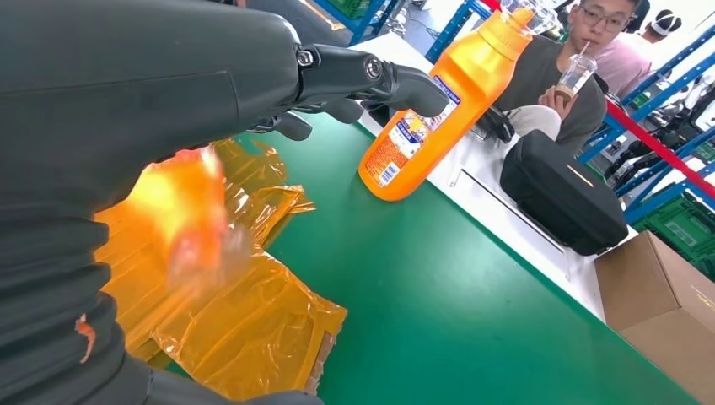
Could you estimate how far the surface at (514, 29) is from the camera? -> 37.1cm
